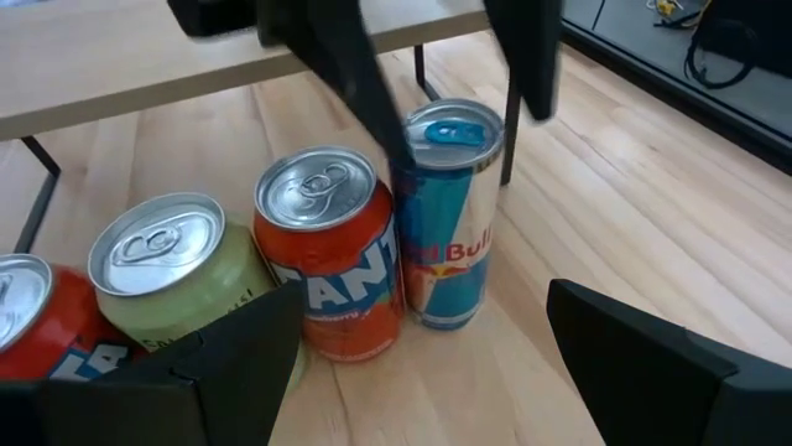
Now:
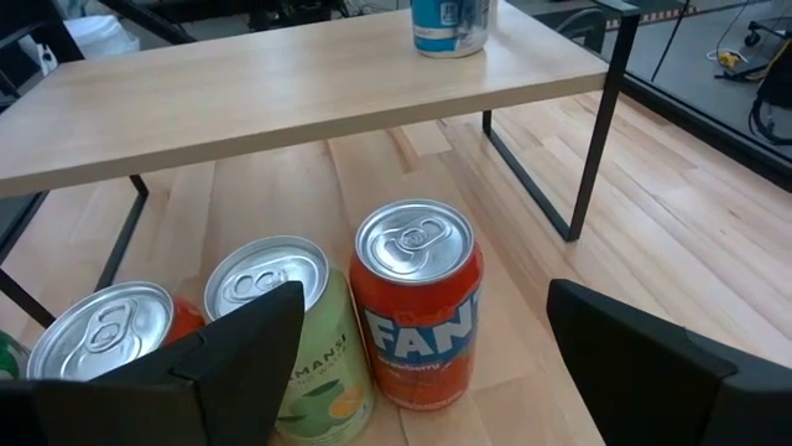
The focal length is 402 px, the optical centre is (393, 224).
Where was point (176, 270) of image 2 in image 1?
hidden
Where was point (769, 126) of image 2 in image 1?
[701, 72]
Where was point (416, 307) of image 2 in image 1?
[320, 255]
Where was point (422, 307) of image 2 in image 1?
[326, 255]
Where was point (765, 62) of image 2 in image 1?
[698, 9]
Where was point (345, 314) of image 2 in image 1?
[250, 268]
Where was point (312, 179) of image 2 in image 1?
[240, 142]
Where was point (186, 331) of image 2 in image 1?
[72, 301]
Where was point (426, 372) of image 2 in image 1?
[346, 321]
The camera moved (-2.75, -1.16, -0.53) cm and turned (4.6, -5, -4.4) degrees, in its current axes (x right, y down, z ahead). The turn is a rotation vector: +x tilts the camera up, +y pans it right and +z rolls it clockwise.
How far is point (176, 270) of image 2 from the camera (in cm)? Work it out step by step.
Match in image 1: hidden, so can't triangulate
Estimated depth ~ 35.2 cm
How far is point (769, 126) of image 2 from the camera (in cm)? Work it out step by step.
Match in image 1: (701, 72)
Lens distortion: small
Without the rotation = (701, 72) rotated by (-4.6, 5, 4.4) degrees = (762, 124)
Parallax in x = 762 - 769 = -7 px, too small to triangulate
Estimated depth ~ 172.3 cm
